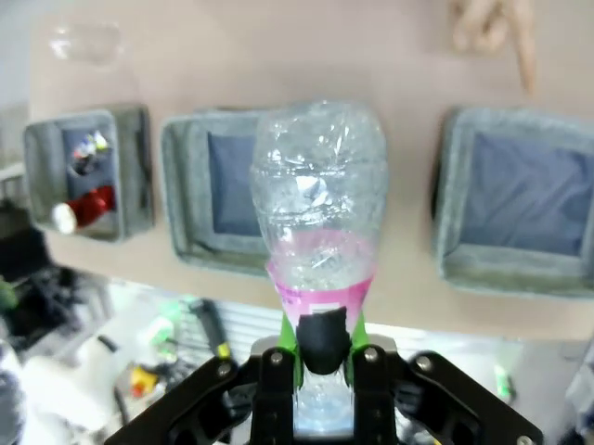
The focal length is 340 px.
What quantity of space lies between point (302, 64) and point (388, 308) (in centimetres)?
38.3

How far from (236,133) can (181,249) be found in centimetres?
19.2

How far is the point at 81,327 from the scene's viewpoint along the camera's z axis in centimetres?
221.1

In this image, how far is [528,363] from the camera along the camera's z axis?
4.755 feet

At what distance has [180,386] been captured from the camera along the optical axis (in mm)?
93

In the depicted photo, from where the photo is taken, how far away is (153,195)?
0.552m

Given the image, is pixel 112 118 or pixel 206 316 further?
pixel 206 316

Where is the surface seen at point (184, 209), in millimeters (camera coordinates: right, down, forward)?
(-168, -34, 499)

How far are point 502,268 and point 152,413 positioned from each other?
479mm

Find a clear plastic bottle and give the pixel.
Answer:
(320,200)

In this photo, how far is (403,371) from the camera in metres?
0.097

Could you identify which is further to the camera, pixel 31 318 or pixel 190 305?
pixel 31 318

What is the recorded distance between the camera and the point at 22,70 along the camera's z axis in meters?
1.561

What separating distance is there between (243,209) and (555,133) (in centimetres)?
47.2

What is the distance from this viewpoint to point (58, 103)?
0.548 metres

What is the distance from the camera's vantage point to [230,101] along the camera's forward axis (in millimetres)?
467

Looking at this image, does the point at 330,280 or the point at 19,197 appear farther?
the point at 19,197

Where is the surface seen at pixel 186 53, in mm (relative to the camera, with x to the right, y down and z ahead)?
(-168, -274, 457)
